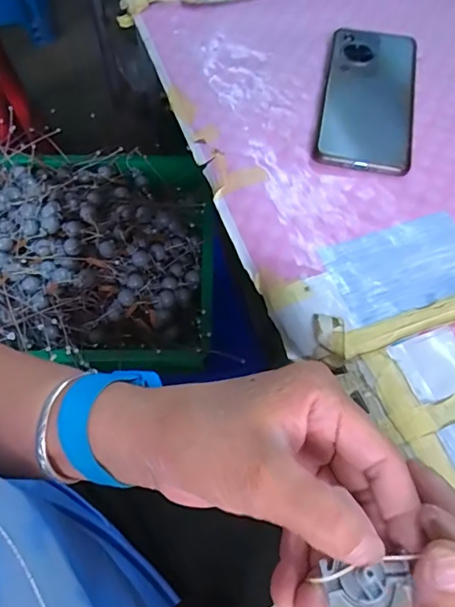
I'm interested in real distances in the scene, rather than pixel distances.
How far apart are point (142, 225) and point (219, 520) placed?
16.20 inches

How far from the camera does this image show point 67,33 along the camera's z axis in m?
1.49

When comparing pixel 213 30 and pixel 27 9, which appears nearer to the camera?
pixel 213 30

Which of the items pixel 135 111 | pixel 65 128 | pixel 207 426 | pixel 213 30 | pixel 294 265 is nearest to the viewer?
pixel 207 426

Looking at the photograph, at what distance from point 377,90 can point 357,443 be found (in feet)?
1.07

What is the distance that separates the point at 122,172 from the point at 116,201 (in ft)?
0.26

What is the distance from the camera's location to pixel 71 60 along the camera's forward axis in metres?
1.45

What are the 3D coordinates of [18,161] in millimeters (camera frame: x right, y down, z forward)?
(-339, -230, 789)

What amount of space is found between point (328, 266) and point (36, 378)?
0.675 ft

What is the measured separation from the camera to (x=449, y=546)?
18.1cm

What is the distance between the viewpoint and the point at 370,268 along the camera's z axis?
13.69 inches

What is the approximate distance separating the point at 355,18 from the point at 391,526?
1.514 feet

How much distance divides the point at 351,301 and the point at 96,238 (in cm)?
44.7

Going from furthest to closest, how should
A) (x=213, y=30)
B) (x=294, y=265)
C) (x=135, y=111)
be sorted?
(x=135, y=111) → (x=213, y=30) → (x=294, y=265)

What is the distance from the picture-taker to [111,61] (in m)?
1.31

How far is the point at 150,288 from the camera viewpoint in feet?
2.23

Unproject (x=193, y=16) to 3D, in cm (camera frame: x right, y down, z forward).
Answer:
(-3.3, -27.8, 47.1)

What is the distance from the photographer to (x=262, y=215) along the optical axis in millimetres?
368

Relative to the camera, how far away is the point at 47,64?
150.1cm

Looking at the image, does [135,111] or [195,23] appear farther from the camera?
[135,111]

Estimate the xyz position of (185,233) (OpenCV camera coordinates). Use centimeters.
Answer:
(-6.7, -11.2, 77.3)

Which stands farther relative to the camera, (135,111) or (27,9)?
(27,9)

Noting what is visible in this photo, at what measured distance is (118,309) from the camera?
0.67m
